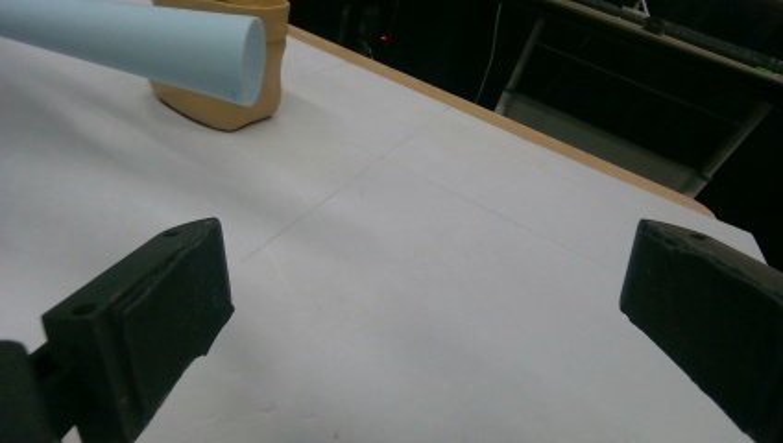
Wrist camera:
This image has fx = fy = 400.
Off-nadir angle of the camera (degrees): 54
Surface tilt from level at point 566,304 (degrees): 0
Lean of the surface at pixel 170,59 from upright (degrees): 1
